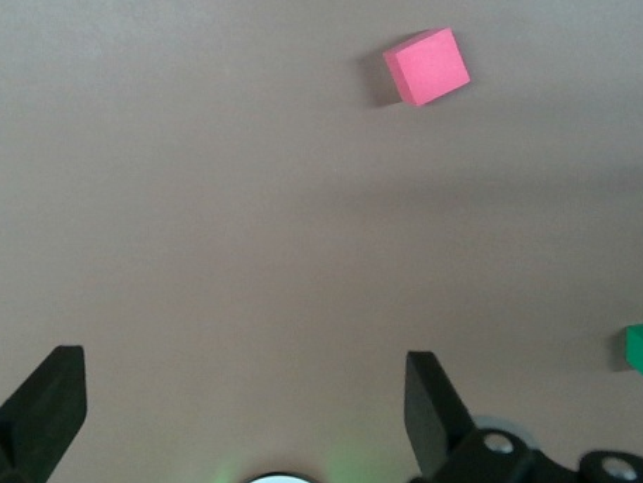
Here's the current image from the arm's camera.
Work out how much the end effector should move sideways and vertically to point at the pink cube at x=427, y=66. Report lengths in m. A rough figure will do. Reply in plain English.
Move 0.16 meters right and 0.14 meters up to align with the pink cube at x=427, y=66.

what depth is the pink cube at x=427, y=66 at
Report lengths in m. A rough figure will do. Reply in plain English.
The pink cube at x=427, y=66 sits about 0.54 meters away.

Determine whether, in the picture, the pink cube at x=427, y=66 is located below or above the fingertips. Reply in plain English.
The pink cube at x=427, y=66 appears above the fingertips in the picture.

